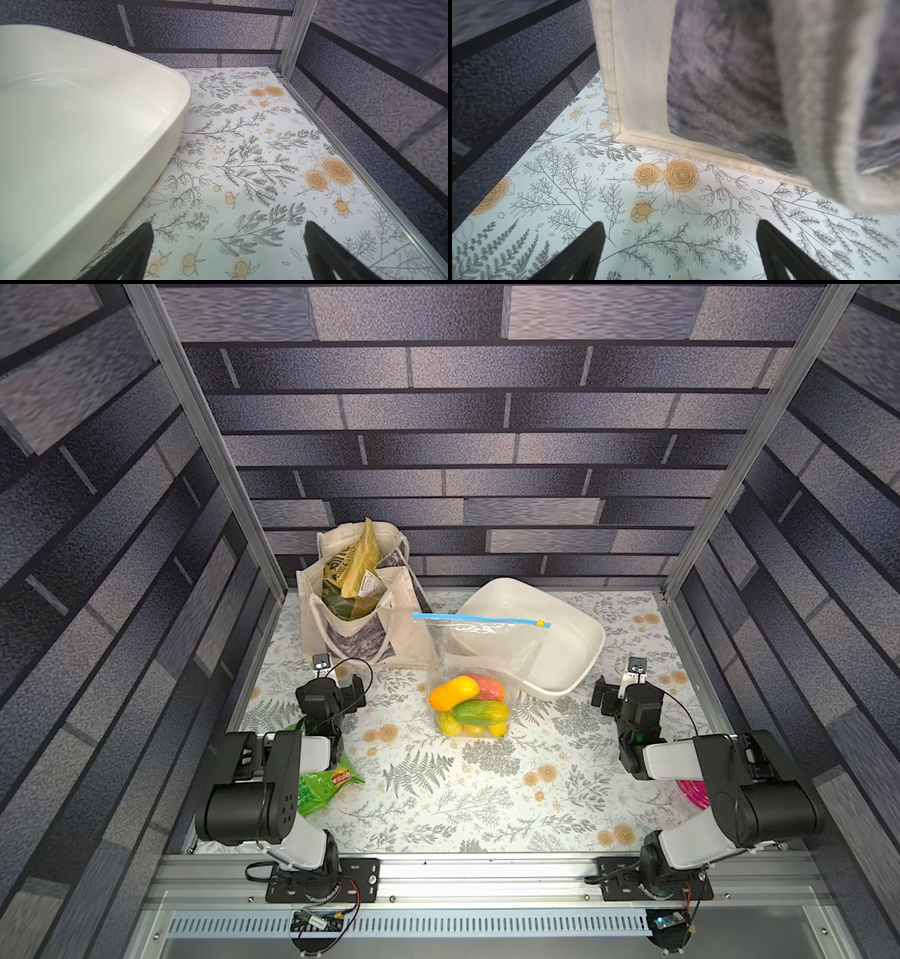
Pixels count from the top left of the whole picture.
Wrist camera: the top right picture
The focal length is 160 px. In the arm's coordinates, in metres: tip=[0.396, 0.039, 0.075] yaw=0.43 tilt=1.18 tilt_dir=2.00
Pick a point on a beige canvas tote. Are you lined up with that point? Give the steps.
Beige canvas tote: at (641, 72)
Going straight down, the gripper lands at: (679, 246)
Offset right in the picture: about -0.030 m
Offset up in the picture: about 0.103 m
Picture right, in the arm's axes = (cos(yaw), sin(yaw)) = (cos(0.43), sin(0.43)) = (0.909, 0.417)
Picture up, in the arm's axes = (-sin(yaw), cos(yaw)) = (-0.417, 0.909)
Move = offset right * picture right + offset up * picture up = -0.030 * (0.909, 0.417) + 0.103 * (-0.417, 0.909) = (-0.070, 0.081) m
Target = tip + move = (0.396, 0.039) + (-0.070, 0.081) = (0.326, 0.120) m
Length of the move = sqrt((-0.070)^2 + 0.081^2) = 0.107 m
Lined up (within 0.02 m)? 0.107 >= 0.02, so no
